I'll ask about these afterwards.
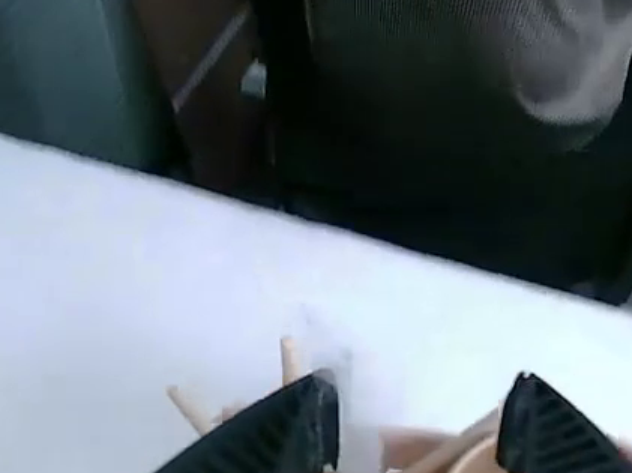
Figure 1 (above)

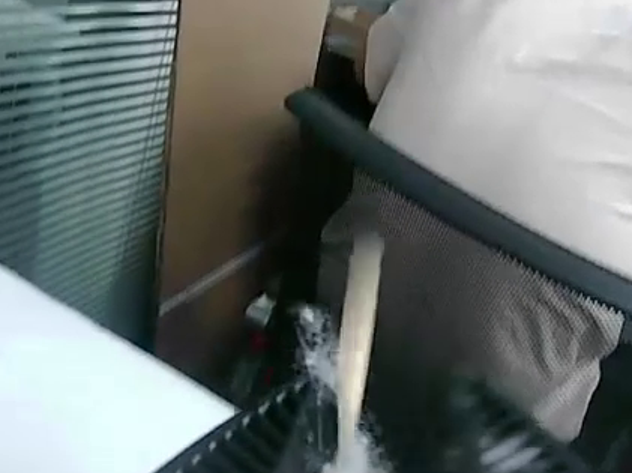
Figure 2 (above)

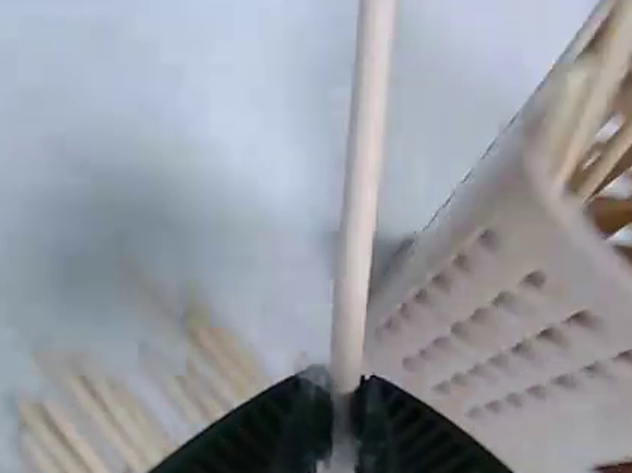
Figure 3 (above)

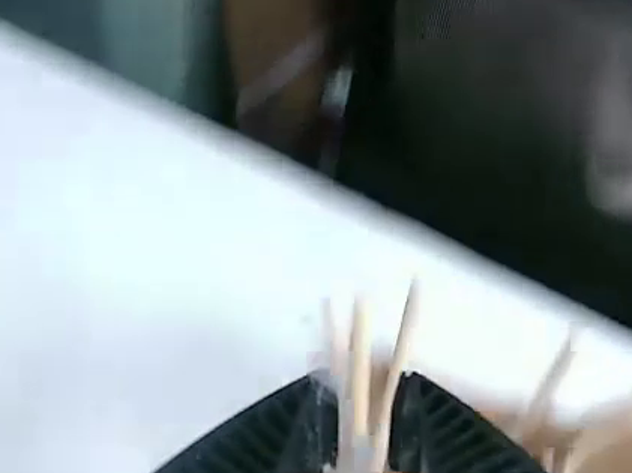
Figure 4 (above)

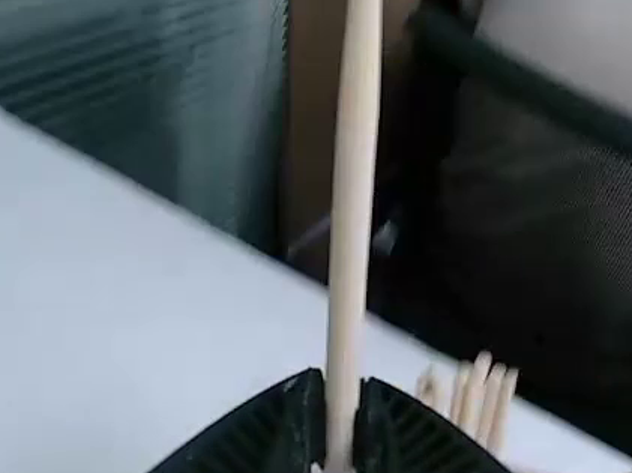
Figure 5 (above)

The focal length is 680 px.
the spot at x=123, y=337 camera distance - 50.3 cm
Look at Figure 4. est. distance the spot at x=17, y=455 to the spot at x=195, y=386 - 8.8 cm
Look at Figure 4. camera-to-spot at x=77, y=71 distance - 52.4 cm
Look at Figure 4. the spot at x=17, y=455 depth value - 32.8 cm
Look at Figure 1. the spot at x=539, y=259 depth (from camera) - 69.4 cm
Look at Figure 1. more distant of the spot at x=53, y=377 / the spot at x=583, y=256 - The spot at x=583, y=256
